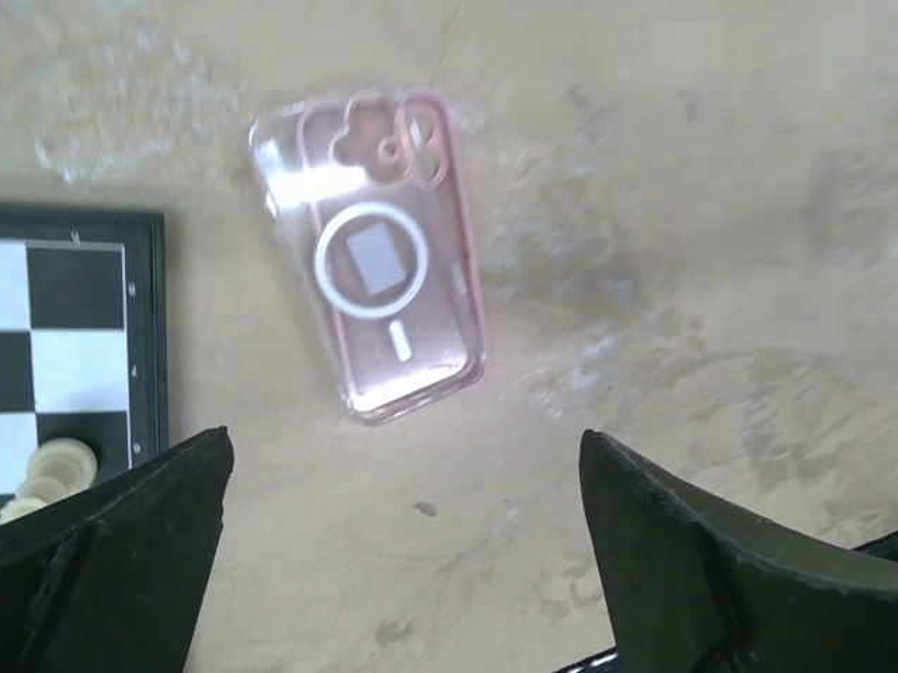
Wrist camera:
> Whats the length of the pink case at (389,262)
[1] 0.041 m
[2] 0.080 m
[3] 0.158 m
[3]
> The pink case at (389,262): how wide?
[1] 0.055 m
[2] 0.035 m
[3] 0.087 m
[3]
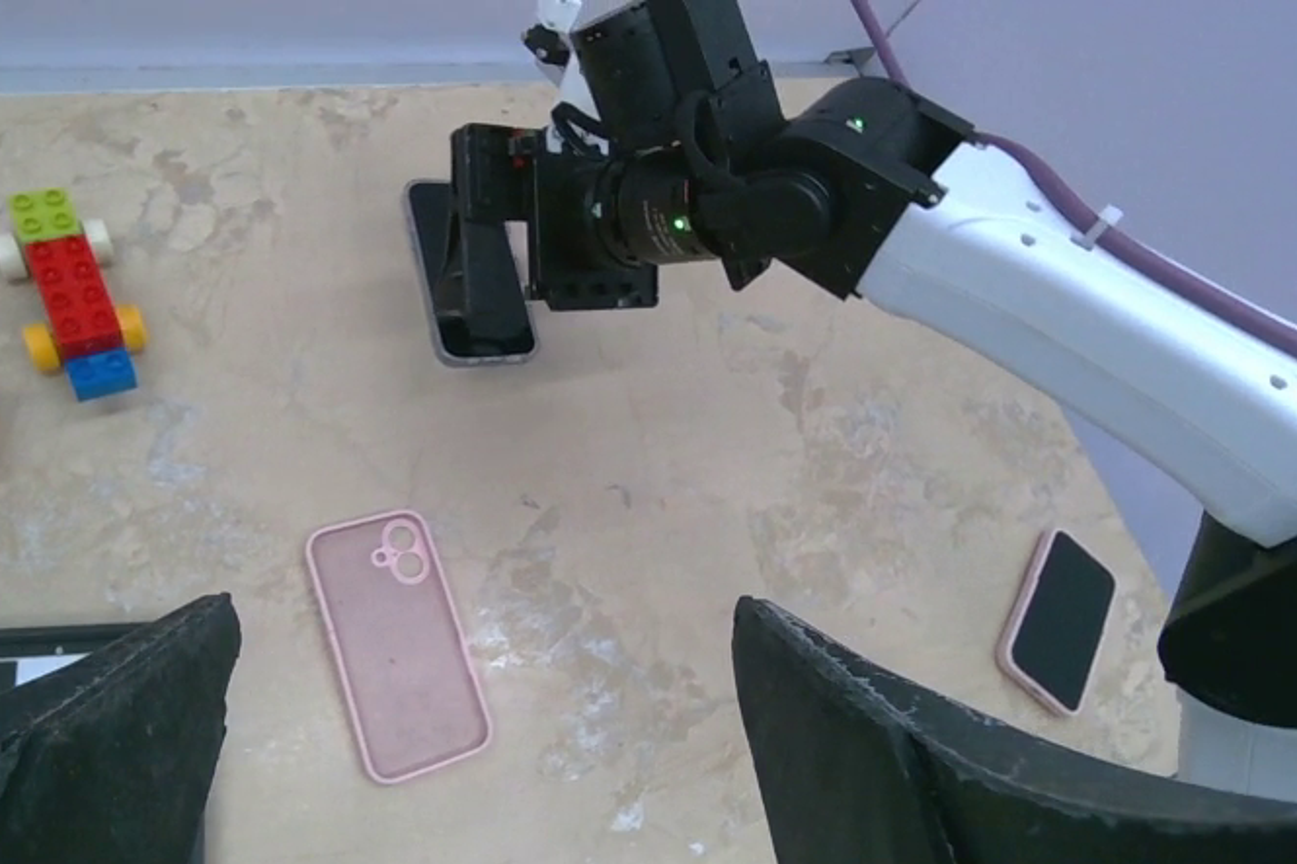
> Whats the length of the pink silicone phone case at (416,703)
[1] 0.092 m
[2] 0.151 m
[2]
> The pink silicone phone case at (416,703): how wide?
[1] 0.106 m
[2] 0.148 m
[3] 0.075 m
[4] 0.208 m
[3]
